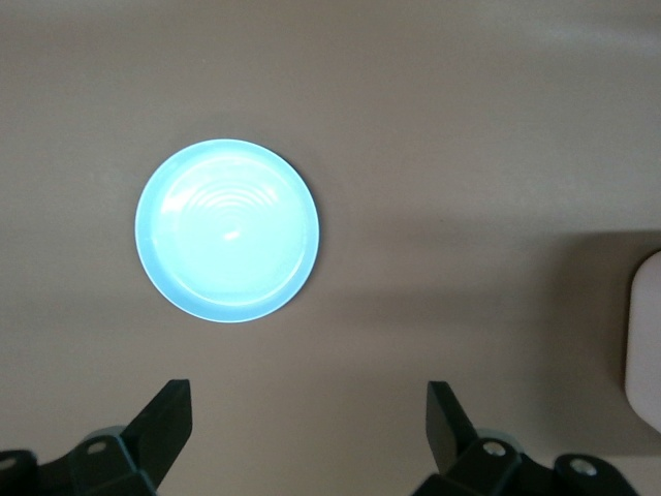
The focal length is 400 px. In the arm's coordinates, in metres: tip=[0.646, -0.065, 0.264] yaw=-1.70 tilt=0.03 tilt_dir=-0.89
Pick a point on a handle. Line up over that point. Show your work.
Handle: pixel (646, 331)
Spot straight below the gripper: (319, 293)
Offset right in the picture ≈ 0.328 m
Offset up in the picture ≈ -0.039 m
Picture right, in the arm's axes = (cos(yaw), sin(yaw)) = (cos(-1.70), sin(-1.70)) = (-0.129, -0.992)
Picture up, in the arm's axes = (-sin(yaw), cos(yaw)) = (0.992, -0.129)
Move = offset right × picture right + offset up × picture up = 0.328 × (-0.129, -0.992) + (-0.039) × (0.992, -0.129) = (-0.081, -0.320) m
New position = tip + move = (0.646, -0.065) + (-0.081, -0.320) = (0.565, -0.385) m
Distance to move = √((-0.081)² + (-0.320)²) = 0.330 m
Already lined up (within 0.02 m)? 0.330 ≥ 0.02, so no
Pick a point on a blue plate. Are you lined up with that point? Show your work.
Blue plate: pixel (227, 230)
Spot straight below the gripper: (319, 293)
Offset right in the picture ≈ -0.094 m
Offset up in the picture ≈ 0.070 m
Picture right, in the arm's axes = (cos(yaw), sin(yaw)) = (cos(-1.70), sin(-1.70)) = (-0.129, -0.992)
Picture up, in the arm's axes = (-sin(yaw), cos(yaw)) = (0.992, -0.129)
Move = offset right × picture right + offset up × picture up = -0.094 × (-0.129, -0.992) + 0.070 × (0.992, -0.129) = (0.082, 0.084) m
New position = tip + move = (0.646, -0.065) + (0.082, 0.084) = (0.728, 0.019) m
Distance to move = √(0.082² + 0.084²) = 0.117 m
Lined up (within 0.02 m)? 0.117 ≥ 0.02, so no
